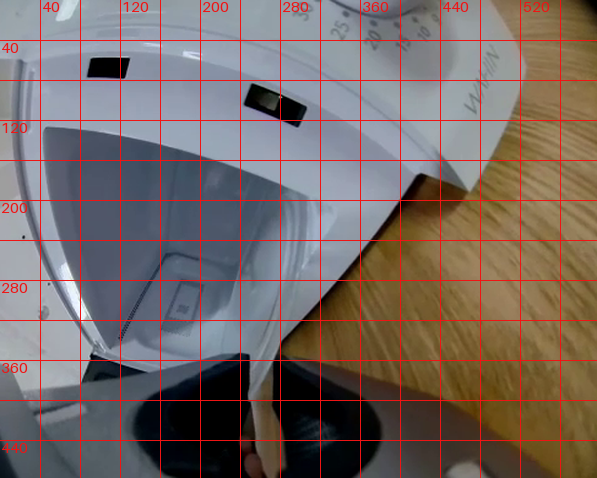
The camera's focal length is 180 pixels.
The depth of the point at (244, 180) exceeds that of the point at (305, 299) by 18cm.
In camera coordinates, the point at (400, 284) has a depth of 11cm.
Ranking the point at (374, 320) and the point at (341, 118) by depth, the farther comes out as the point at (374, 320).
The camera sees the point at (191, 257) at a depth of 38cm.
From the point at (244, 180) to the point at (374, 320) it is 29cm.
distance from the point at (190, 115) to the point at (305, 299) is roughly 13cm
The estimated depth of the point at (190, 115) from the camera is 6cm.
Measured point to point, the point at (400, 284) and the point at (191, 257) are 41cm apart.
